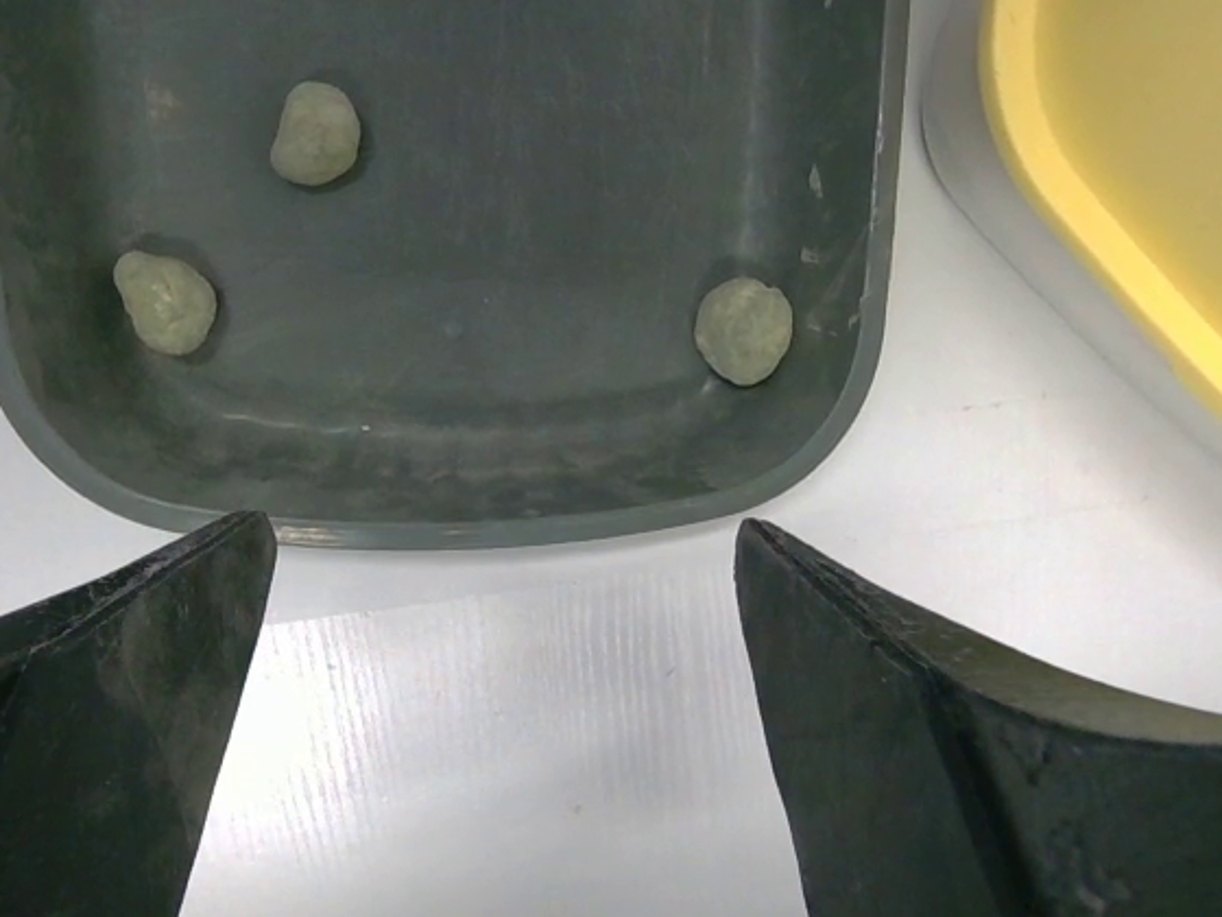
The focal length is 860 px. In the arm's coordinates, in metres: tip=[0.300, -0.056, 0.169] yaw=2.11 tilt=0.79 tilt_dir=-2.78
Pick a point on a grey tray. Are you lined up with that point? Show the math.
Grey tray: at (631, 105)
Going straight down, the gripper lands at: (471, 449)
Gap right in the picture: about 0.058 m
Gap up in the picture: about 0.120 m
Picture right, in the arm's axes = (cos(yaw), sin(yaw)) = (cos(2.11), sin(2.11)) = (-0.513, 0.858)
Picture up, in the arm's axes = (-sin(yaw), cos(yaw)) = (-0.858, -0.513)
Move = gap right * picture right + gap up * picture up = 0.058 * (-0.513, 0.858) + 0.120 * (-0.858, -0.513) = (-0.133, -0.012) m
Target = tip + move = (0.300, -0.056) + (-0.133, -0.012) = (0.167, -0.068) m
Distance to move = sqrt((-0.133)^2 + (-0.012)^2) = 0.134 m
Lined up (within 0.02 m)? 0.134 >= 0.02, so no
